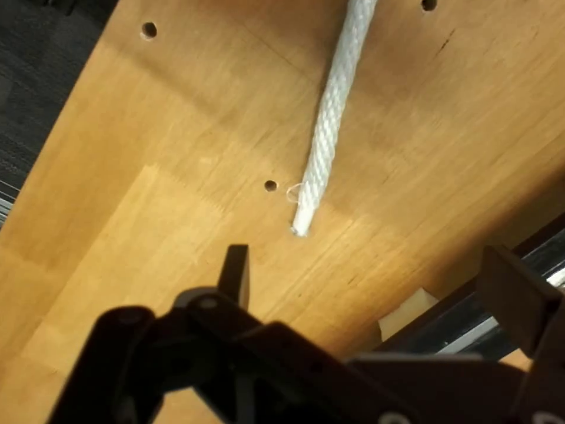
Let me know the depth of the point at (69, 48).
1016 mm.
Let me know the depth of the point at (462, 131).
301 mm.
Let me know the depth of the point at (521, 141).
302 mm.
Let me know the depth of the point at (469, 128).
299 mm.
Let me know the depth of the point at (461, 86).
286 mm.
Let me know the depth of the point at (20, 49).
1022 mm.
